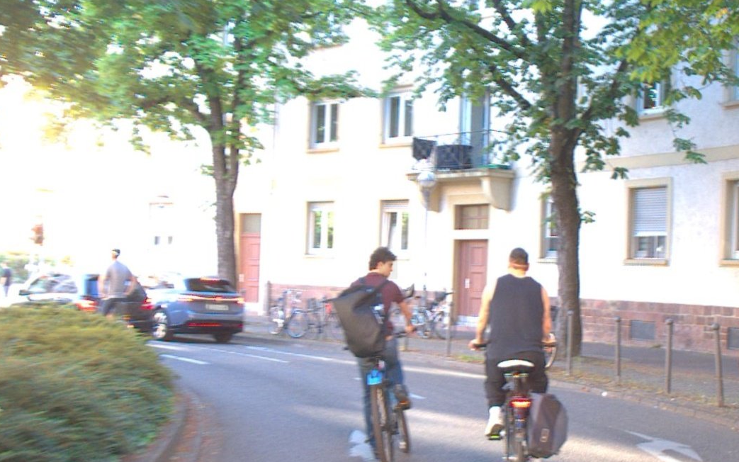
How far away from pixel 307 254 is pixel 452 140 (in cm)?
645

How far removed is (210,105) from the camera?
104ft

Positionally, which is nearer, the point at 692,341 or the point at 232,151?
the point at 692,341

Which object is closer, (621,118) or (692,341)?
(621,118)

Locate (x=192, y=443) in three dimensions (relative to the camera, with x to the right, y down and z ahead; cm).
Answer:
(-151, 173, 976)

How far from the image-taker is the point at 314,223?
34942mm

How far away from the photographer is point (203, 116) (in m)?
31.8

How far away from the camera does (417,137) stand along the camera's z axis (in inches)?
1247

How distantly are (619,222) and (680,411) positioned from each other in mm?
11838

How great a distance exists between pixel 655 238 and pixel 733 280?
270cm

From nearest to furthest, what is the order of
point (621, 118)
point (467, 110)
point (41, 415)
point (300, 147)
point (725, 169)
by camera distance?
point (41, 415) < point (621, 118) < point (725, 169) < point (467, 110) < point (300, 147)

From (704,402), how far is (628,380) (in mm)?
2960

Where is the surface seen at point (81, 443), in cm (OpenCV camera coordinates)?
(-166, 117, 661)

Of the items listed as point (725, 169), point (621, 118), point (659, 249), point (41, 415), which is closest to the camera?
point (41, 415)

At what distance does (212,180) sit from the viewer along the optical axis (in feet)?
122

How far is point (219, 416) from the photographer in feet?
41.8

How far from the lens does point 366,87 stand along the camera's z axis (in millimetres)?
33300

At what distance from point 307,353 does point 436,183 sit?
30.8 feet

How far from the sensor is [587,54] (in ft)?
76.1

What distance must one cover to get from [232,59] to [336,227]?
5.65 m

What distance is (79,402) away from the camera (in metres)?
6.77

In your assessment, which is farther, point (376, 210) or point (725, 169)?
point (376, 210)

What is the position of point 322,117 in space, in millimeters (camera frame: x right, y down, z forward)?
(-1422, -3296, 35180)
